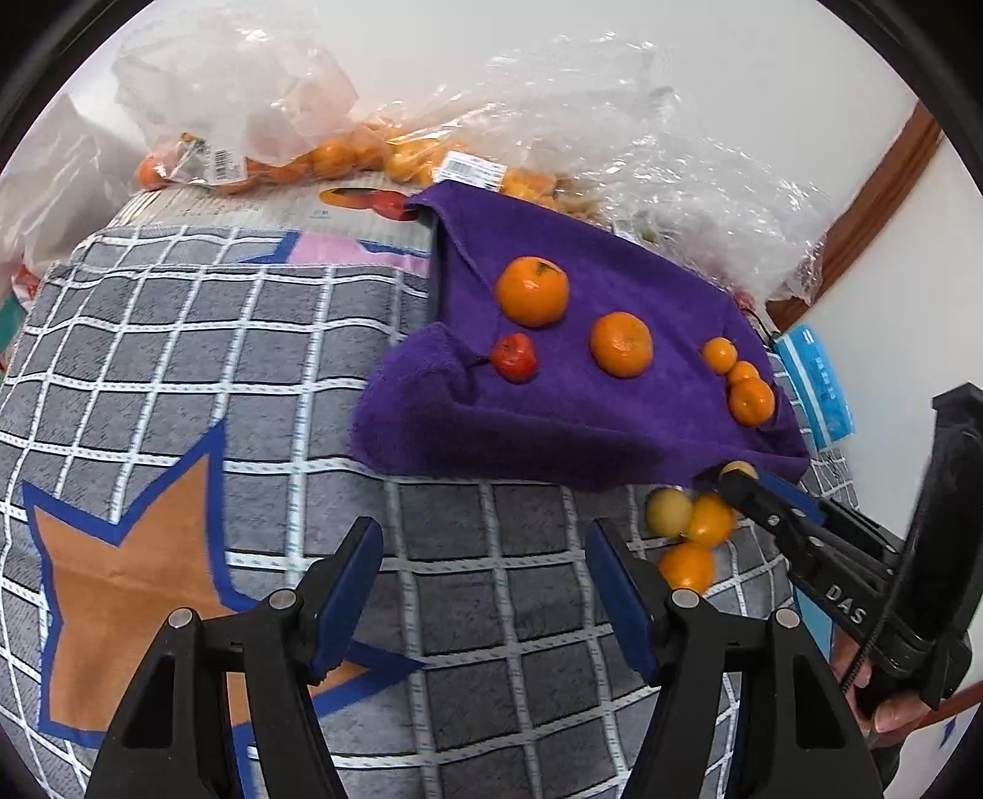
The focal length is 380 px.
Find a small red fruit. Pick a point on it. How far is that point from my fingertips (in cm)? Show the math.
Where the fingertips would meet: at (484, 525), depth: about 13.1 cm
Small red fruit: at (513, 356), depth: about 18.2 cm
Forward = object depth - fingertip depth = 18.2 - 13.1 = 5.1 cm
Right of the fingertips: about 1.4 cm
Down from the fingertips: about -6.9 cm
Total distance = sqrt(forward^2 + right^2 + down^2) = sqrt(5.1^2 + 1.4^2 + (-6.9)^2) = 8.7 cm
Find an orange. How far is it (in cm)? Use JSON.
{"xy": [530, 289], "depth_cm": 19.9}
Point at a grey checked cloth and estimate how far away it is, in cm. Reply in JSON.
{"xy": [507, 716], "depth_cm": 11.4}
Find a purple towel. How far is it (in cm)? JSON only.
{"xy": [438, 412], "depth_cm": 13.6}
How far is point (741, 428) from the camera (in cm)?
26.6
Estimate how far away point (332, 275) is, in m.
0.196
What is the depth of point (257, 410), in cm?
14.3
